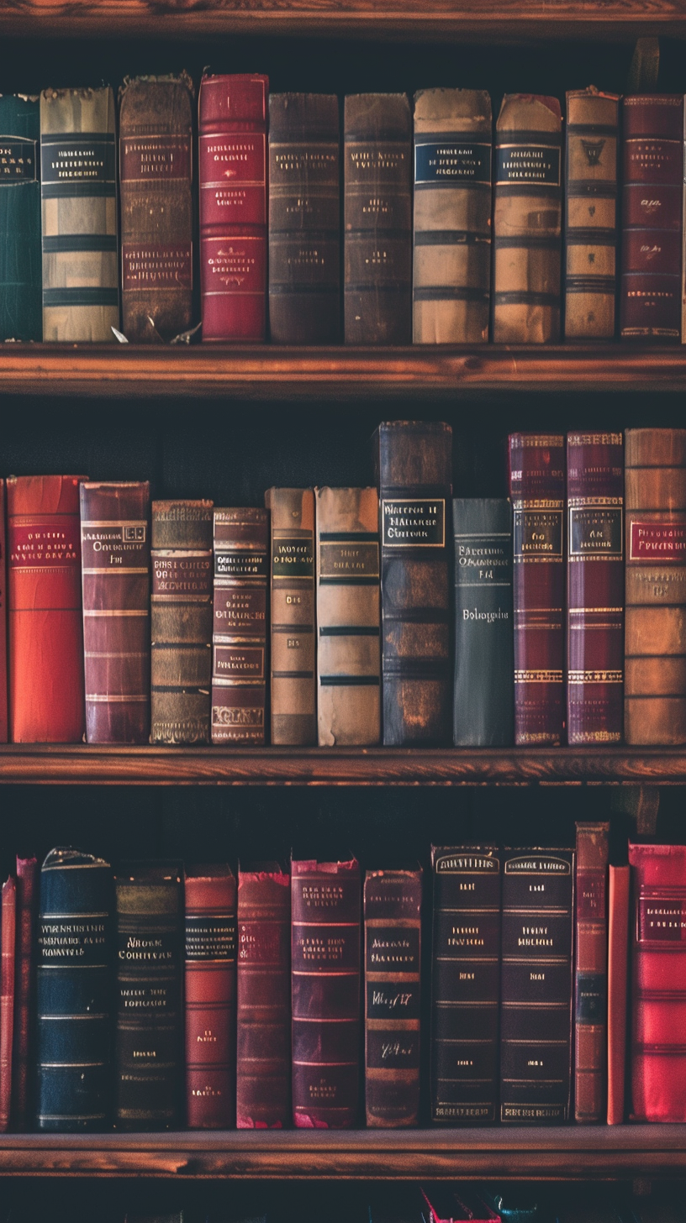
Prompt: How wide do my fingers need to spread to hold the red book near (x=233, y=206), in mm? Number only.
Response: 51

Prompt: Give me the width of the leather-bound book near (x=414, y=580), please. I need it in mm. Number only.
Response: 54

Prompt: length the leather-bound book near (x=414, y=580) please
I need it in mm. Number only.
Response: 261

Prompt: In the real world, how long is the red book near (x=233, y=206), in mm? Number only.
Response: 209

